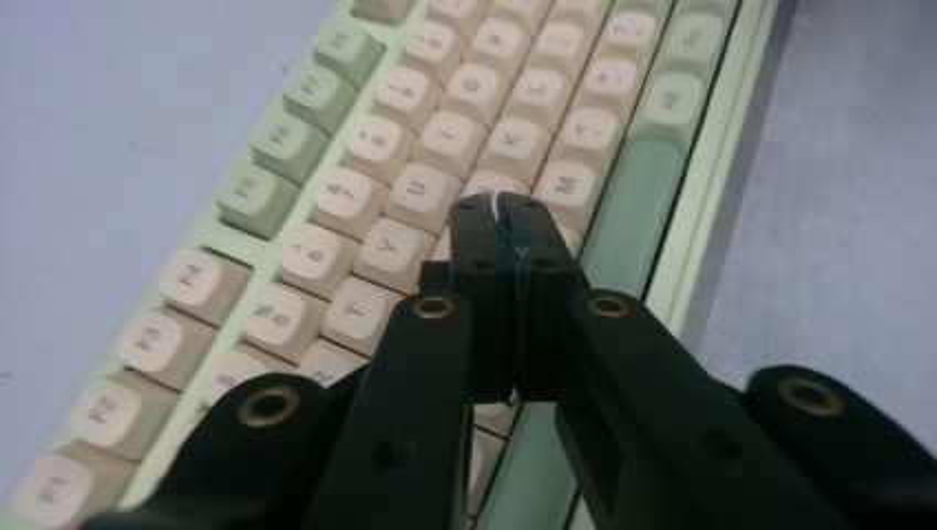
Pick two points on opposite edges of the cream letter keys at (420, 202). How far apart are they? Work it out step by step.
True span ≈ 1.7 cm
Edge pixels: (412, 224), (435, 169)
Span in pixels = √((435 − 412)² + (224 − 169)²) = 60 px
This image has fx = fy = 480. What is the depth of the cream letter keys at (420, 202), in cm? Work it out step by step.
Depth = focal length × true span ÷ span in pixels = 480 × 1.7 ÷ 60 = 13.6 cm
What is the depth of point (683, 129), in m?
0.131
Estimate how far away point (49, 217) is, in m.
0.198
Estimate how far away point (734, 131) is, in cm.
13.7
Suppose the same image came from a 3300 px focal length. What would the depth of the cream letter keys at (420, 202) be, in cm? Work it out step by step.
Depth = focal length × true span ÷ span in pixels = 3300 × 1.7 ÷ 60 = 93.5 cm
